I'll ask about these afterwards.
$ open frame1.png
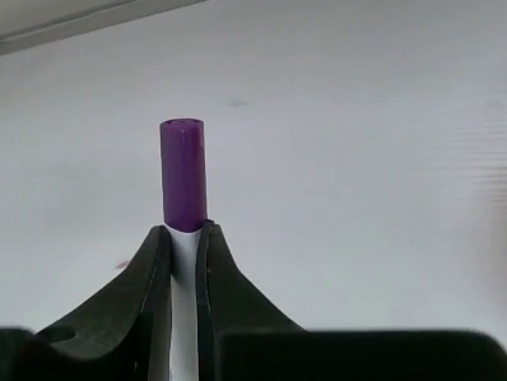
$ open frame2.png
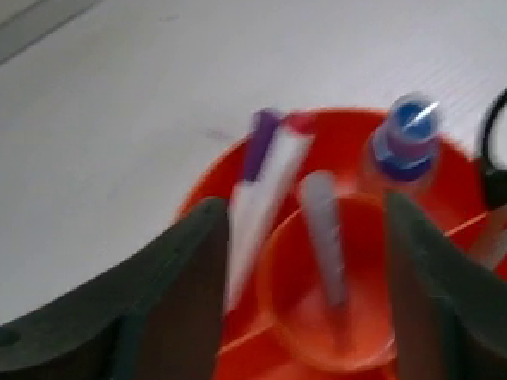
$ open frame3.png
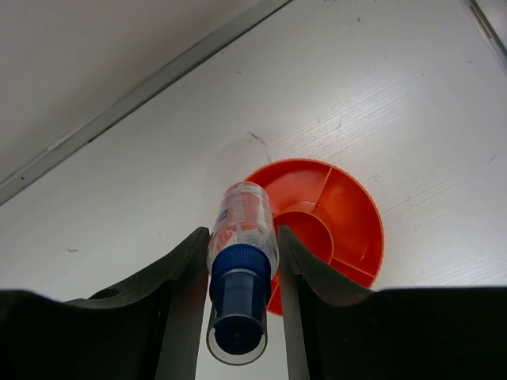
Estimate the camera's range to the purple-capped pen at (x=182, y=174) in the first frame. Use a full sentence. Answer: The image puts the purple-capped pen at (x=182, y=174) in the first frame at a depth of 128 mm.
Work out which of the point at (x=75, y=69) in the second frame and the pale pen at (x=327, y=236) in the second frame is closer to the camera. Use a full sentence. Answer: Out of the point at (x=75, y=69) in the second frame and the pale pen at (x=327, y=236) in the second frame, closest to the camera is the pale pen at (x=327, y=236) in the second frame.
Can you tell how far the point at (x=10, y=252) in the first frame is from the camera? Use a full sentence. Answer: The range from the camera to the point at (x=10, y=252) in the first frame is 609 mm.
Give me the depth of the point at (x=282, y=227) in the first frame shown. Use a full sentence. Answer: Seen from the camera, the point at (x=282, y=227) in the first frame shown lies at a depth of 452 mm.
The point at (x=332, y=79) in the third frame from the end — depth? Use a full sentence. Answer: Measured from the camera, the point at (x=332, y=79) in the third frame from the end is 446 mm away.
